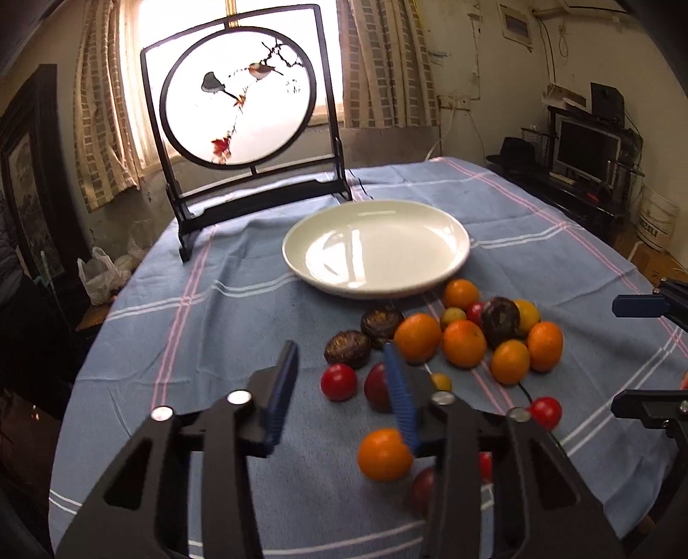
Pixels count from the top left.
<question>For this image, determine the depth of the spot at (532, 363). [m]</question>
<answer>0.181 m</answer>
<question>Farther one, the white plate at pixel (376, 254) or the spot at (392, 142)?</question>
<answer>The spot at (392, 142)</answer>
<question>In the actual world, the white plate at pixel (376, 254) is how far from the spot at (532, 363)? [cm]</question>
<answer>24.7 cm</answer>
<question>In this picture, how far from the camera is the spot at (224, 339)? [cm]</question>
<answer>27.2 cm</answer>
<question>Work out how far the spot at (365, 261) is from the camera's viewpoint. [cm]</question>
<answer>35.4 cm</answer>
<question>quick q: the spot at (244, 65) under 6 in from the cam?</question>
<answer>Nope</answer>
